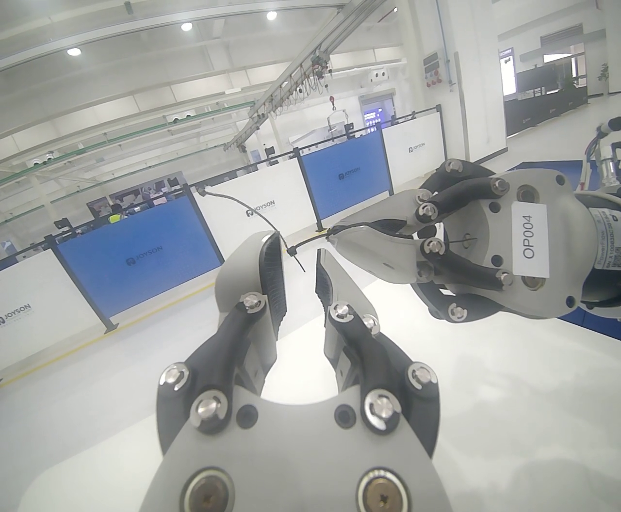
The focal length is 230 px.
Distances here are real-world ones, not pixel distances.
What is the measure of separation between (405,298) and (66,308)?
136.56 inches

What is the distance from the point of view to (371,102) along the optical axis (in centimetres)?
493.1

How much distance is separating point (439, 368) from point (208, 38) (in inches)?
221.65

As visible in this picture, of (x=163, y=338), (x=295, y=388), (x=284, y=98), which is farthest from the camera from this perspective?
(x=284, y=98)

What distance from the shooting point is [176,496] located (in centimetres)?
4.4

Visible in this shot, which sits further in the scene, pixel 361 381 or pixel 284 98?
pixel 284 98

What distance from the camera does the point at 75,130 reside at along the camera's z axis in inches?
153.77

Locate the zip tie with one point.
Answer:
[265,216]

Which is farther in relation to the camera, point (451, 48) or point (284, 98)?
point (284, 98)

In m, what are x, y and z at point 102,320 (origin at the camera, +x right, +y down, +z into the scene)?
(-2.343, 0.755, 2.609)

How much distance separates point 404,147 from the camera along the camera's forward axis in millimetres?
3669

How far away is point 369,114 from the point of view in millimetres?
4998

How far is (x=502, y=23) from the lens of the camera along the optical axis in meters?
3.990

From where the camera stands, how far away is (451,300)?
116mm

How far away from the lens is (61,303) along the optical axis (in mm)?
2402

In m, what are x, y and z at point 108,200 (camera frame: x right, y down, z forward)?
(-3.388, -0.964, 3.915)

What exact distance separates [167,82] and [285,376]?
5.458m

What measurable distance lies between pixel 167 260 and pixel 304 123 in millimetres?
4212
